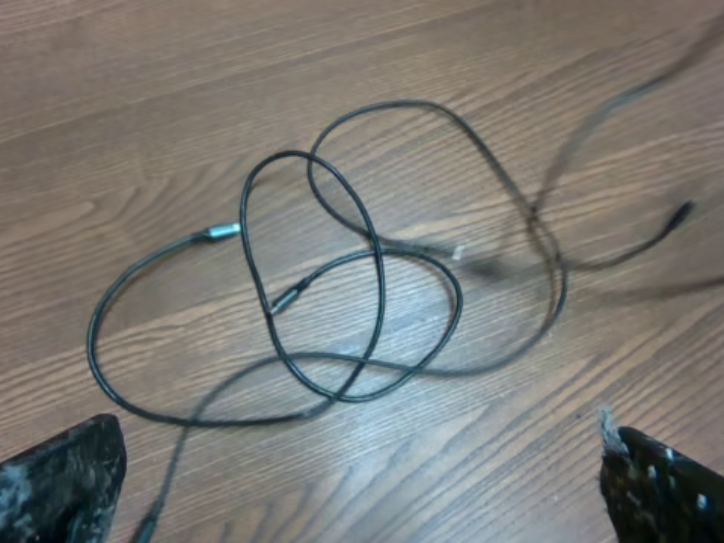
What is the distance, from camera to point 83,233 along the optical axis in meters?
0.417

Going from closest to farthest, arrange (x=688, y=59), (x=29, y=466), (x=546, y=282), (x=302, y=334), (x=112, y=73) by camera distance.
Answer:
(x=29, y=466) < (x=302, y=334) < (x=546, y=282) < (x=112, y=73) < (x=688, y=59)

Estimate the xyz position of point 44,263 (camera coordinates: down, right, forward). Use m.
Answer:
(-0.007, -0.262, 0.406)

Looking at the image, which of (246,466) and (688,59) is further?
(688,59)

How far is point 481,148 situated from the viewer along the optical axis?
1.544 feet

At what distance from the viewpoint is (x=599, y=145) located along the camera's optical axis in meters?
0.481

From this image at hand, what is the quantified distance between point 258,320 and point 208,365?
5.2 centimetres

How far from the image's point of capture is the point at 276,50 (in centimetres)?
49.7

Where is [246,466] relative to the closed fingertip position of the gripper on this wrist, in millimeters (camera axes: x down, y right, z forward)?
(110, -86, 267)

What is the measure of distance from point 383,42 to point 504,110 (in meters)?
0.144

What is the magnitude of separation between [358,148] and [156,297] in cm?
22.2

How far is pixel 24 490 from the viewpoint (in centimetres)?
6.9

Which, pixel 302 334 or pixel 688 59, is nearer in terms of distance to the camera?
pixel 302 334

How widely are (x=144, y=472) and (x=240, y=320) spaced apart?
0.130m

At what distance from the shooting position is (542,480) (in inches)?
14.60

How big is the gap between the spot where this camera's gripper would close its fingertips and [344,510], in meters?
0.297

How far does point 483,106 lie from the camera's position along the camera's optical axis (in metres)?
0.489

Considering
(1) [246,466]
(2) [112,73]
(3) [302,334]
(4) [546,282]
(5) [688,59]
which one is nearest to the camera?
(1) [246,466]

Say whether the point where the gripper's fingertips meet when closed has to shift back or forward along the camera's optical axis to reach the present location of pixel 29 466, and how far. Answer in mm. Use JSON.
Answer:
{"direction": "back", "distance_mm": 23}

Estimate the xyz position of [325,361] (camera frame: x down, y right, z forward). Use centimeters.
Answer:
(7.2, -2.9, 39.2)

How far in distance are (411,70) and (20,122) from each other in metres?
0.372

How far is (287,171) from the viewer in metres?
0.449

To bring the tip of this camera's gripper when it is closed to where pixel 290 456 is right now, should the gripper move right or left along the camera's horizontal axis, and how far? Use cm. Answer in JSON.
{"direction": "left", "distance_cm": 5.4}

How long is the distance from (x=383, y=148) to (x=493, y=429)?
0.267 m

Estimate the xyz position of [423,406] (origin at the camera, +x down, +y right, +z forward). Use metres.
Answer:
(0.106, 0.048, 0.385)

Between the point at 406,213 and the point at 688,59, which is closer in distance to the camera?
the point at 406,213

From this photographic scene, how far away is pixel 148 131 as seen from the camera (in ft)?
1.492
